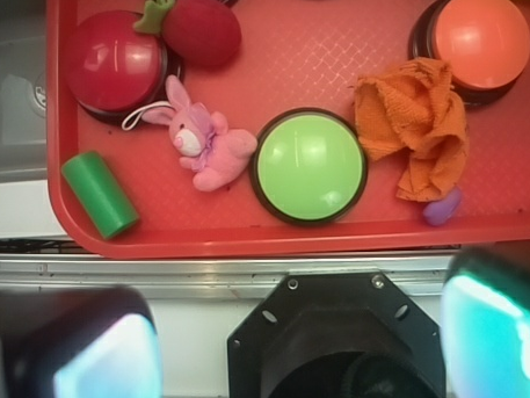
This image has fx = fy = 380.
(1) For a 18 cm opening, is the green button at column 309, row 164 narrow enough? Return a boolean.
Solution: True
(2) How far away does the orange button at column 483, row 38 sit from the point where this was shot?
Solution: 25.9 cm
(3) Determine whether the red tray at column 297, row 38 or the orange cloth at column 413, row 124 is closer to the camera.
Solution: The orange cloth
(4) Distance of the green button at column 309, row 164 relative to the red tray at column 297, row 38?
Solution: 10.2 cm
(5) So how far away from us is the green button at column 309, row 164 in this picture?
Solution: 25.8 cm
